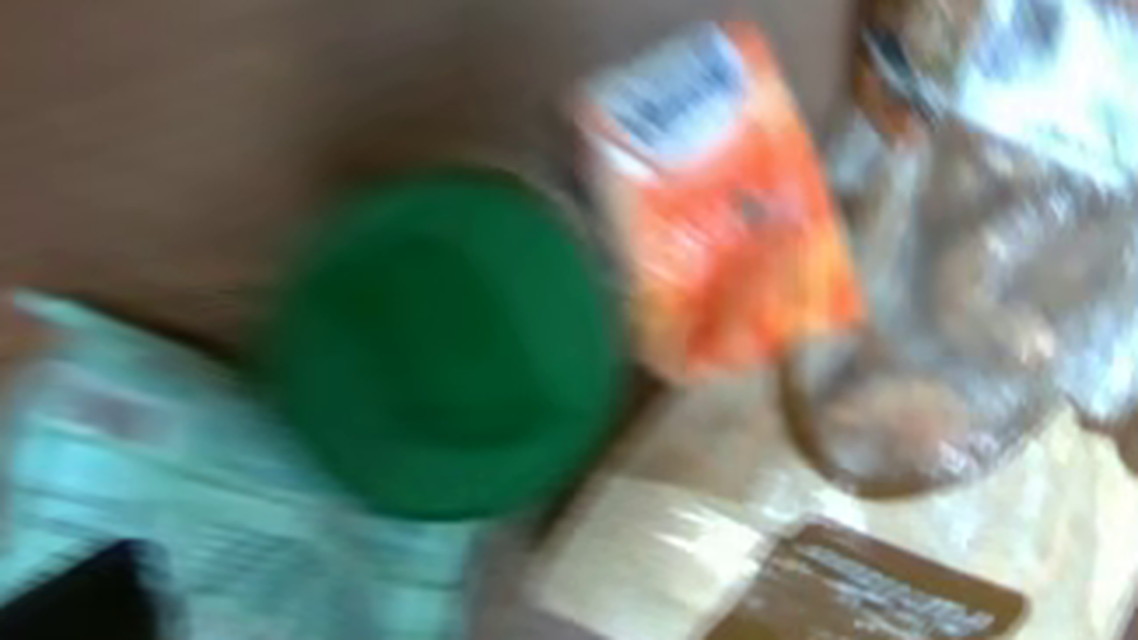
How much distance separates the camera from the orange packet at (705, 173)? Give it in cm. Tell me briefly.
From where the picture was taken, the orange packet at (705, 173) is about 26.1 centimetres away.
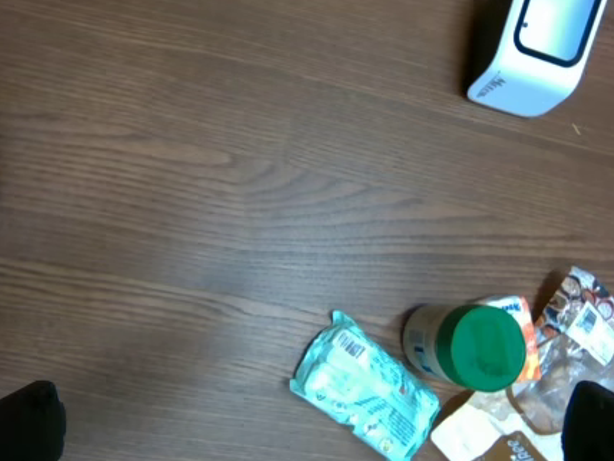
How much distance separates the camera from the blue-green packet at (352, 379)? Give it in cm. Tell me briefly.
From where the picture was taken, the blue-green packet at (352, 379) is about 39.0 centimetres away.
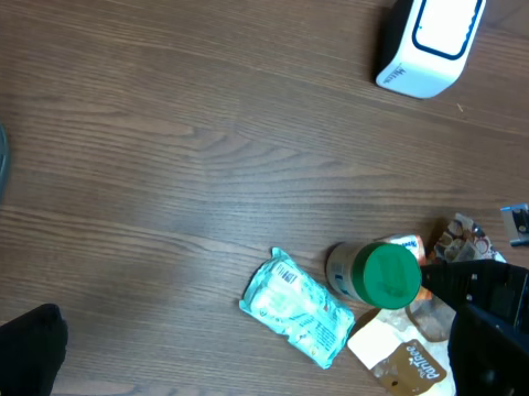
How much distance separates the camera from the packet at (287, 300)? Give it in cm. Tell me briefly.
From where the picture was taken, the packet at (287, 300) is about 39.0 centimetres away.
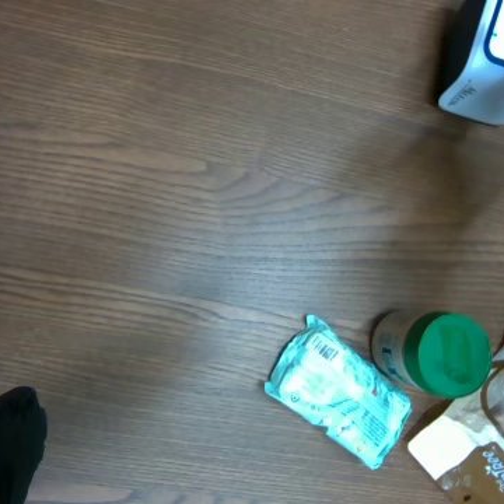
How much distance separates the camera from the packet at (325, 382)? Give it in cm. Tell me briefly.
From where the picture was taken, the packet at (325, 382) is about 39.0 centimetres away.
